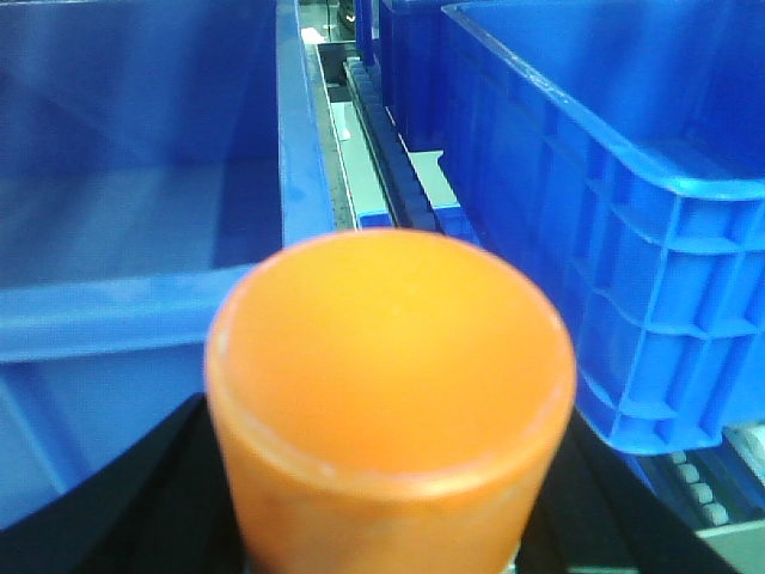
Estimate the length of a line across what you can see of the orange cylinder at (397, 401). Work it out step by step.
Real size ≈ 4.5 cm
Edges: (208, 401), (573, 401)
Size in the image = 573 - 208 = 365 px
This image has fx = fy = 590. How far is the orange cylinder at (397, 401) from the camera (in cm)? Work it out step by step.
Distance from the camera = focal length × real size / size in the image = 590 × 4.5 / 365 = 7.3 cm
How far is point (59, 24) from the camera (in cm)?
54.3
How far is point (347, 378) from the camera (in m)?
0.07
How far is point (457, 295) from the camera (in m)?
0.08
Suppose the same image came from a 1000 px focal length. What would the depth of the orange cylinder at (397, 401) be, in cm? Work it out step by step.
Distance from the camera = focal length × real size / size in the image = 1000 × 4.5 / 365 = 12.3 cm
